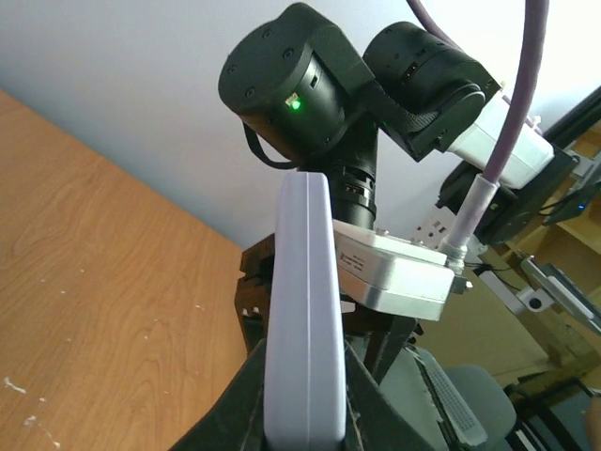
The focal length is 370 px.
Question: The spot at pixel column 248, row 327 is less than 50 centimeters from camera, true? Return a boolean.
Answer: true

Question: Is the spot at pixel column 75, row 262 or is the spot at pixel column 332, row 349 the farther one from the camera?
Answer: the spot at pixel column 75, row 262

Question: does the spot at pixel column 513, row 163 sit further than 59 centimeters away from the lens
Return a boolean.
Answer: false

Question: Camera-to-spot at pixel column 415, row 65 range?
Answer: 23.5 centimeters

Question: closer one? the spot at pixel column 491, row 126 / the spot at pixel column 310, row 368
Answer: the spot at pixel column 310, row 368

